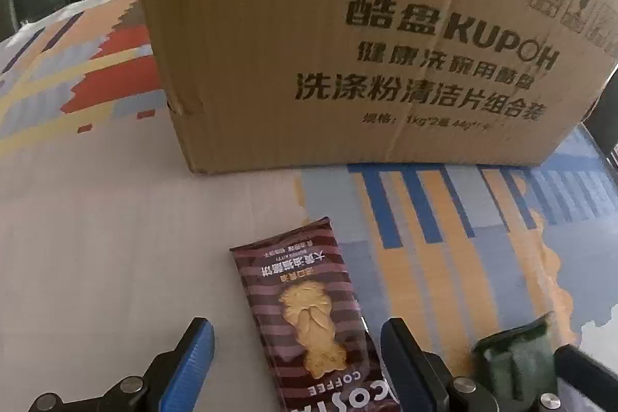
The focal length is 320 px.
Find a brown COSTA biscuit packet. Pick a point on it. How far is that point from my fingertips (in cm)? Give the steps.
Where the fingertips would meet: at (296, 324), depth ≈ 13.1 cm
Brown COSTA biscuit packet: at (333, 390), depth ≈ 11.0 cm
Forward = object depth - fingertip depth = 11.0 - 13.1 = -2.1 cm
Right of the fingertips ≈ 1.4 cm
Down from the fingertips ≈ 2.1 cm
Total distance = √(forward² + right² + down²) = √((-2.1)² + 1.4² + 2.1²) = 3.3 cm
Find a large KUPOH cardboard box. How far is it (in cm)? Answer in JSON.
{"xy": [319, 28], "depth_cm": 8.8}
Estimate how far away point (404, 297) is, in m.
0.134
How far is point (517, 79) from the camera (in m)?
0.104
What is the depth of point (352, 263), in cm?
14.1
